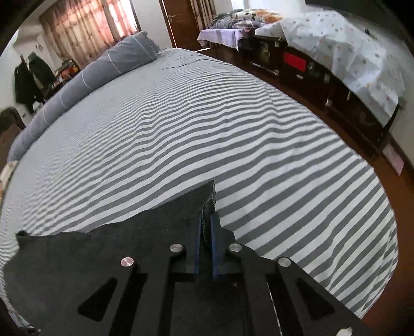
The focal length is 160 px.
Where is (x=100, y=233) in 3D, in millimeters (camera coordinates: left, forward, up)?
(135, 161, -75)

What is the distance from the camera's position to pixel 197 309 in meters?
0.095

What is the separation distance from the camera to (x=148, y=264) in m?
0.067

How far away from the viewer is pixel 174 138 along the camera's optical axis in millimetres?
235

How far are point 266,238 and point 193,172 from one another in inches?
4.37

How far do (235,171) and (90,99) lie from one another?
0.807m

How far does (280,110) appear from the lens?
0.249 metres

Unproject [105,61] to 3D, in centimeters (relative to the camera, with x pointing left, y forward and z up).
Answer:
(56.1, 58.5, 63.8)

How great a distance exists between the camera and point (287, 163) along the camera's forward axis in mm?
178

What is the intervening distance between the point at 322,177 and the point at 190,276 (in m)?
0.184

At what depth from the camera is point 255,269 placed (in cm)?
6.3

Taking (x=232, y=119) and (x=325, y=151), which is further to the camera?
(x=232, y=119)

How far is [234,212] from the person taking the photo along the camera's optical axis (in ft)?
0.510

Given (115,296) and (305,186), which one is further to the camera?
(305,186)

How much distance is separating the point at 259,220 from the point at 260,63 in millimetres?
1732

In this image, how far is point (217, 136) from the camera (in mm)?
222

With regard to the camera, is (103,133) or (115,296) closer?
(115,296)
